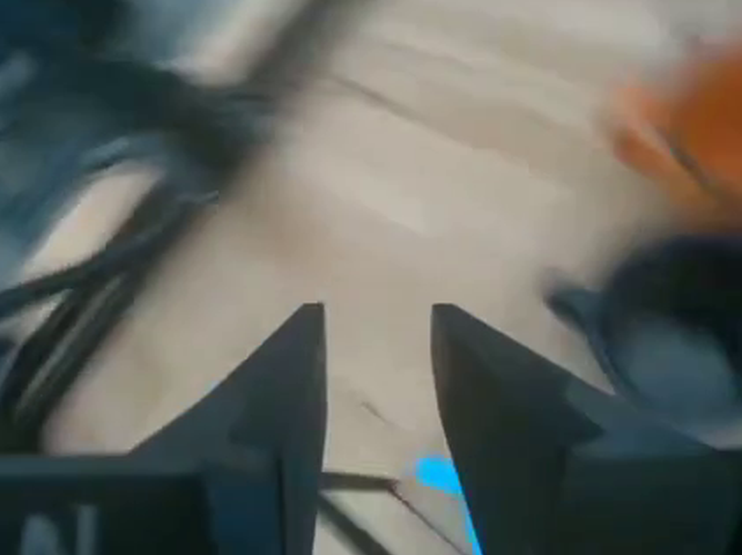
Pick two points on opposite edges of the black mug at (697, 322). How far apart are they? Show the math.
True span ≈ 9.4 cm
Endpoints: (661, 239), (739, 420)
Apparent span = √((739 - 661)² + (420 - 239)²) = 197 px
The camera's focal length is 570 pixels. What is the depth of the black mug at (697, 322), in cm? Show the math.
Distance from the camera = focal length × true span / apparent span = 570 × 9.4 / 197 = 27.2 cm
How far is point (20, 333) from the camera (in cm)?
62.1
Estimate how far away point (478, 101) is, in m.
0.545
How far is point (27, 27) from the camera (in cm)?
44.3
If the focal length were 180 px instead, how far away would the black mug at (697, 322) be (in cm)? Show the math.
Distance from the camera = focal length × true span / apparent span = 180 × 9.4 / 197 = 8.6 cm
